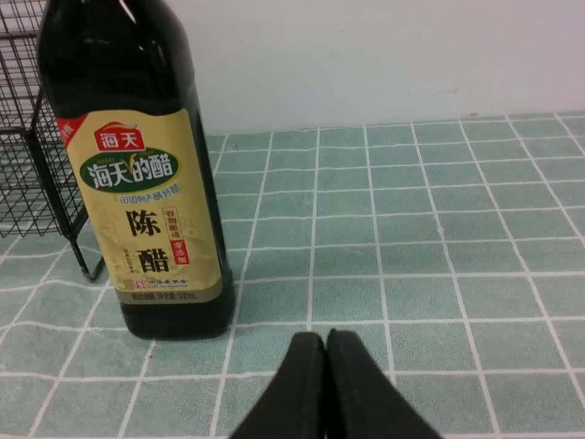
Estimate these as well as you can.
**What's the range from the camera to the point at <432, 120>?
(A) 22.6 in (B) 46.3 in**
(A) 22.6 in

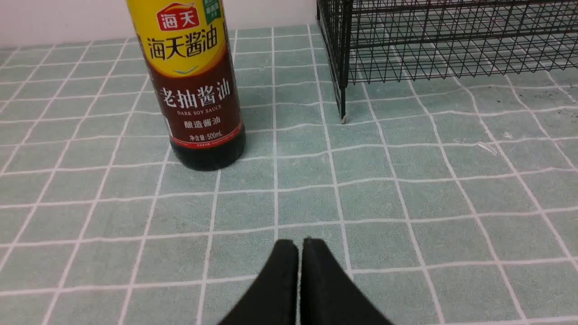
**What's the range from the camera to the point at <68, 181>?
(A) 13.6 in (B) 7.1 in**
(A) 13.6 in

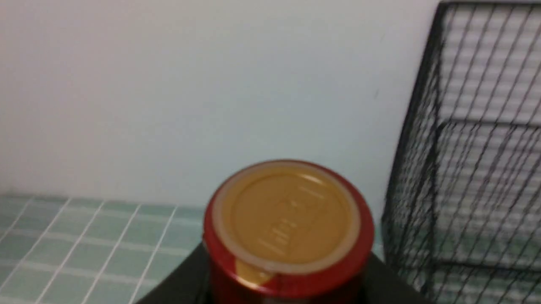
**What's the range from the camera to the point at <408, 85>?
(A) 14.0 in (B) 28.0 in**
(A) 14.0 in

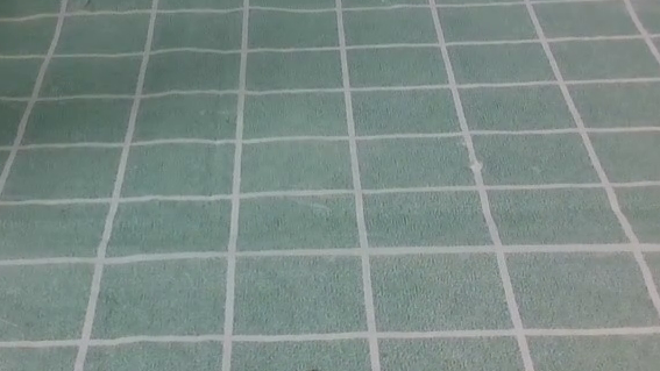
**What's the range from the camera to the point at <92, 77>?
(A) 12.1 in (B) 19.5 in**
(B) 19.5 in

